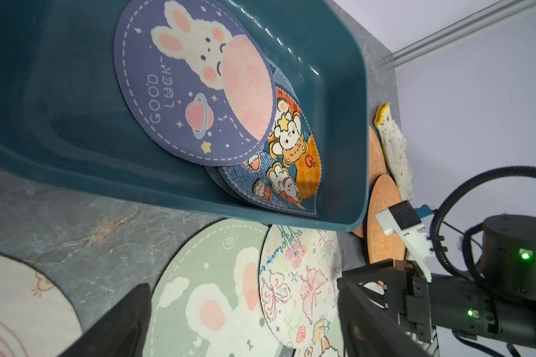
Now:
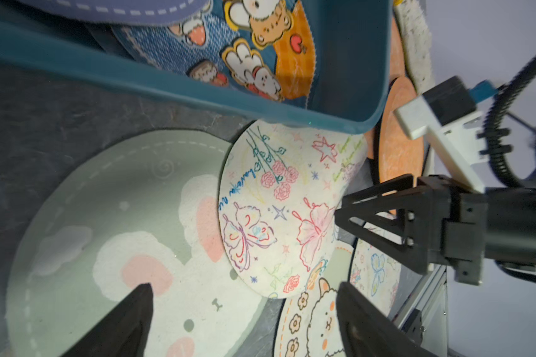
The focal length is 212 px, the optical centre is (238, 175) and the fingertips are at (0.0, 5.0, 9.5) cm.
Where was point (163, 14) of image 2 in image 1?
[241, 157]
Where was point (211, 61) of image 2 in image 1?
[261, 179]
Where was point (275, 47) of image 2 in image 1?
[296, 164]
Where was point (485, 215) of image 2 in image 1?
[427, 293]
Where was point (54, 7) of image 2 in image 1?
[195, 159]
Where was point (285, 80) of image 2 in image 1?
[302, 185]
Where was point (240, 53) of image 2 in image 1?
[276, 171]
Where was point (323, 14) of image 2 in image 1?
[326, 142]
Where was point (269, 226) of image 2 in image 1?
[288, 286]
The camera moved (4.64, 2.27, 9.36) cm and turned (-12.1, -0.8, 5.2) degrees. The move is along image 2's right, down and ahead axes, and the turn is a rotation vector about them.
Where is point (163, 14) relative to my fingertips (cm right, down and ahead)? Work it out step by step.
Match in image 1: (241, 157)
Lens distortion: small, but non-square pixels can throw off triangulation
Estimated depth ≈ 12.3 cm
Right of the camera ≈ -4.4 cm
Down from the camera ≈ -8.8 cm
Offset = (right, down, depth) − fingertips = (-4.4, -8.8, 12.3) − (0.0, 5.0, 9.5) = (-4.4, -13.8, 2.8) cm
Would closing now pinch that exact spot? no
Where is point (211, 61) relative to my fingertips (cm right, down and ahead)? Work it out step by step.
Match in image 1: (261, 179)
Lens distortion: small, but non-square pixels can throw off triangulation
Estimated depth ≈ 14.3 cm
Right of the camera ≈ -1.8 cm
Down from the camera ≈ -7.2 cm
Offset = (right, down, depth) − fingertips = (-1.8, -7.2, 14.3) − (0.0, 5.0, 9.5) = (-1.8, -12.2, 4.8) cm
Would closing now pinch that exact spot? no
